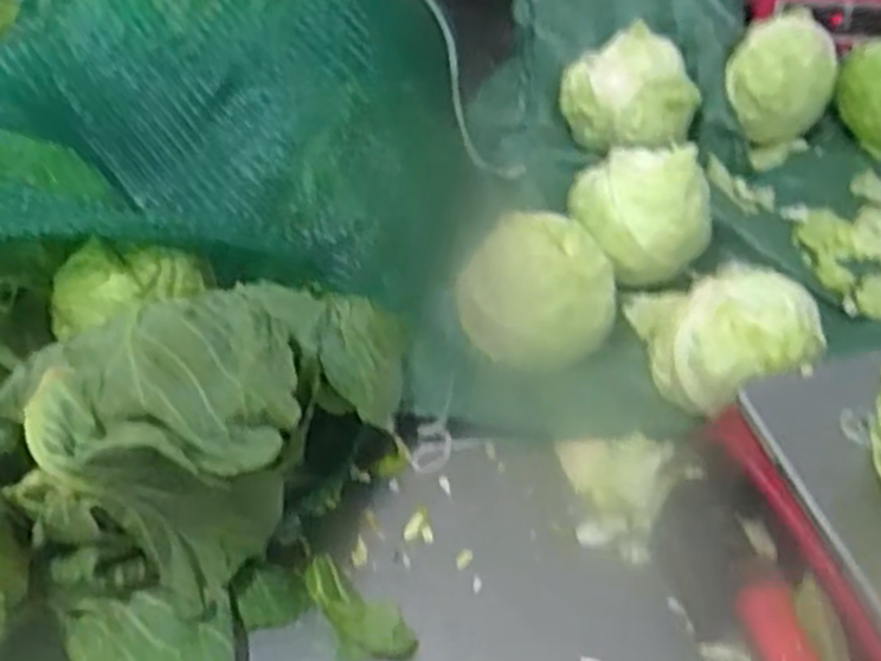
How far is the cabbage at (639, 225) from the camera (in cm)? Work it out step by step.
Edge pixels: (639, 147), (639, 289)
True span ~ 11.9 cm
Span in pixels = 289 - 147 = 142 px
Focal length ~ 870 px
Depth = focal length * true span / span in pixels = 870 * 11.9 / 142 = 72.9 cm
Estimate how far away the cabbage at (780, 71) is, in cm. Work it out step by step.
Edge pixels: (780, 14), (780, 145)
True span ~ 13.4 cm
Span in pixels = 145 - 14 = 131 px
Depth = focal length * true span / span in pixels = 870 * 13.4 / 131 = 89.0 cm
